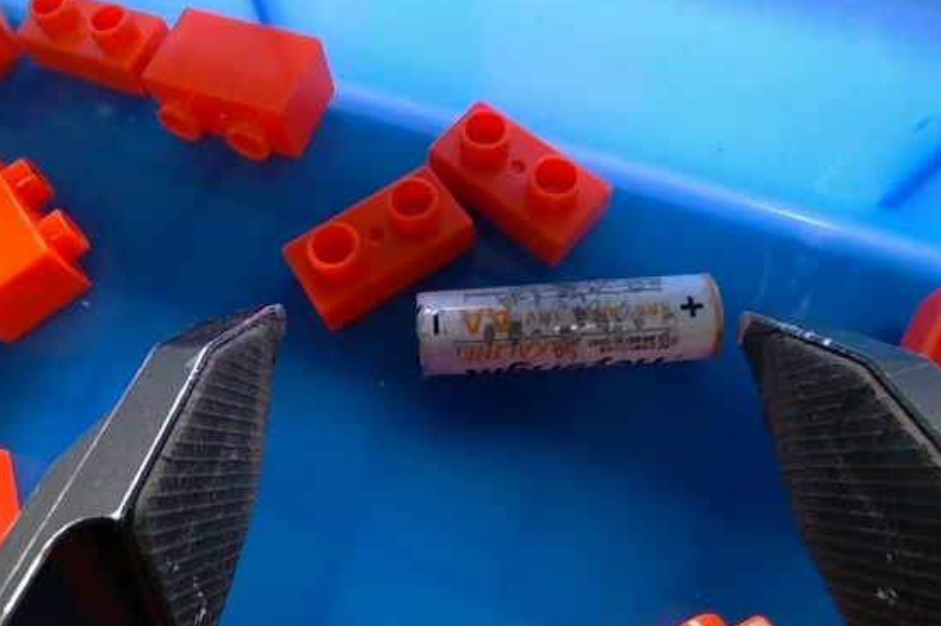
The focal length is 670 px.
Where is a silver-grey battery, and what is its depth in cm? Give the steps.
Position in the image: (566, 326)
Opposite edges: (418, 334), (722, 315)
Size in the image = sqrt((722 - 418)^2 + (334 - 315)^2) = 305 px
True size: about 5.1 cm
Distance = focal length * true size / size in the image = 670 * 5.1 / 305 = 11.2 cm
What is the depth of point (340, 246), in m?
0.126
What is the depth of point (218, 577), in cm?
7.1
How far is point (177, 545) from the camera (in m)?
0.063
